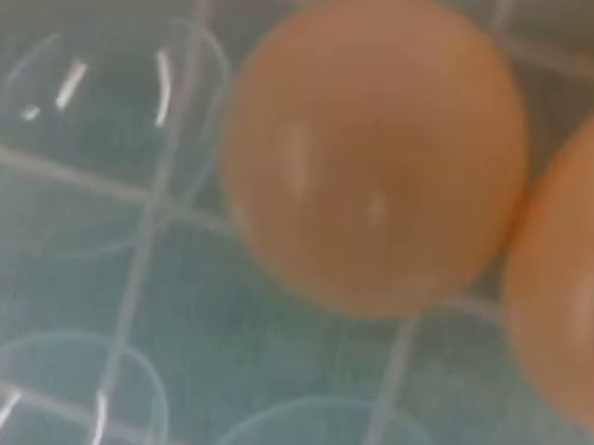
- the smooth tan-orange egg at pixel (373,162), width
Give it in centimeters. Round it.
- The smooth tan-orange egg at pixel (373,162): about 4 centimetres.
